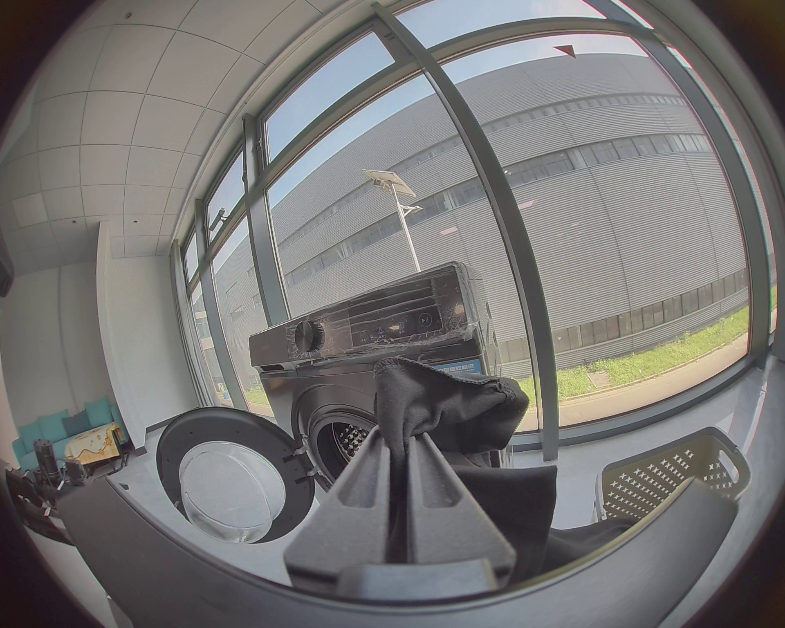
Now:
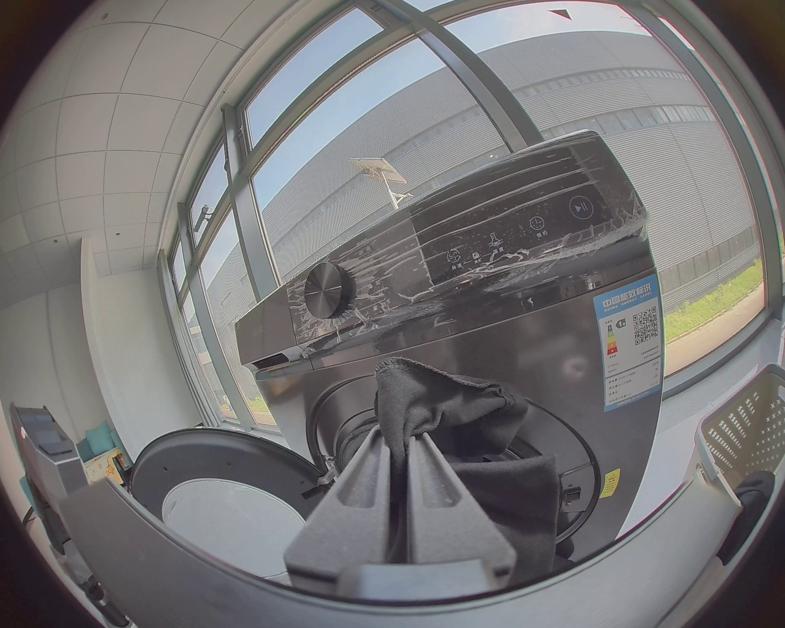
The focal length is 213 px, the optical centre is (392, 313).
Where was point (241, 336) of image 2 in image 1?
[252, 347]
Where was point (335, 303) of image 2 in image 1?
[310, 344]
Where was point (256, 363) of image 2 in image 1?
[262, 367]
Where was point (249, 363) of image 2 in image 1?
[257, 366]
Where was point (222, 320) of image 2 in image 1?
[226, 309]
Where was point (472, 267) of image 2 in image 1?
[371, 342]
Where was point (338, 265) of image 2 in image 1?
[313, 323]
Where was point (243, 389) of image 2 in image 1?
[240, 377]
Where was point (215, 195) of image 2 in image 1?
[232, 200]
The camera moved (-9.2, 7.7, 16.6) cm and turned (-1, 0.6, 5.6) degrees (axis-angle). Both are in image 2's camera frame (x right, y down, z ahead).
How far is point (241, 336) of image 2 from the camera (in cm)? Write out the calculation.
Match in image 1: (252, 347)
Lens distortion: too large to triangulate
Estimated depth ~ 35.0 cm
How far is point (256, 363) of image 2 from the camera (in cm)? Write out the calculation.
Match in image 1: (262, 367)
Lens distortion: too large to triangulate
Estimated depth ~ 33.3 cm
